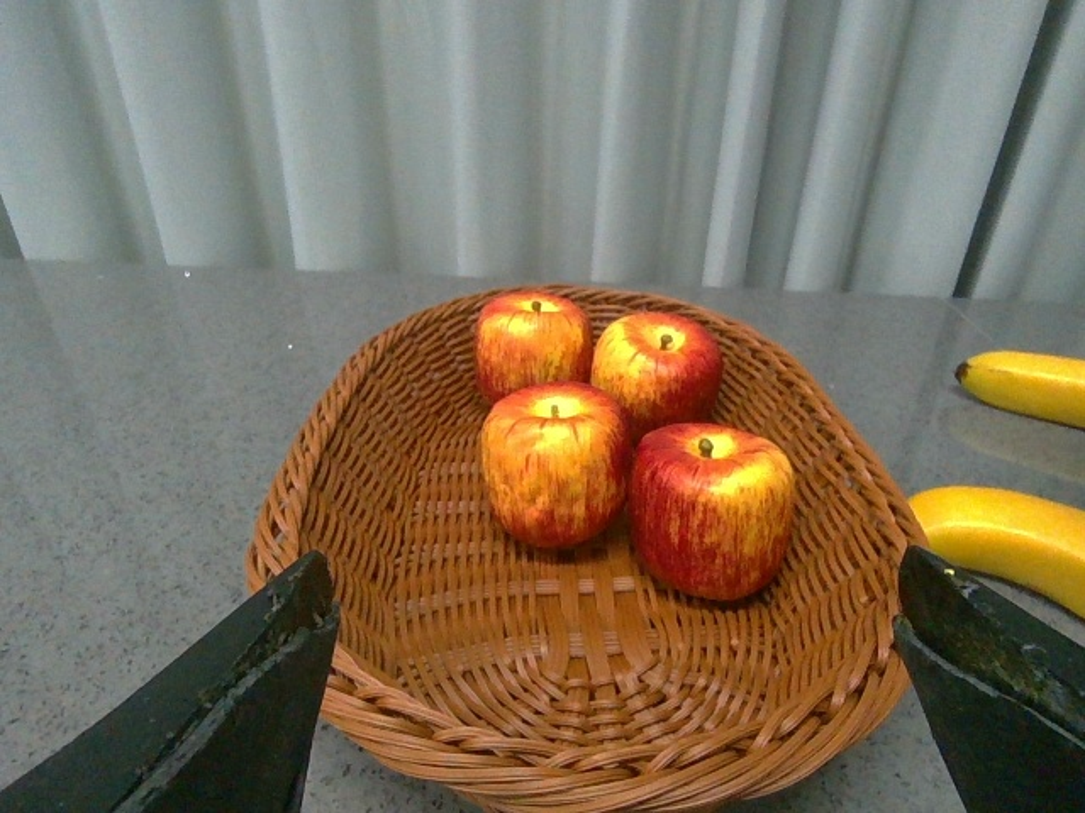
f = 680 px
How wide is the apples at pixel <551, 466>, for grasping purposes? 6.5 centimetres
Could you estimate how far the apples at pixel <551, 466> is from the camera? 27.2 centimetres
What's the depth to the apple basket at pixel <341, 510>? 27.3 centimetres
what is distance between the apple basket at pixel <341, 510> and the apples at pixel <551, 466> 8.7 centimetres
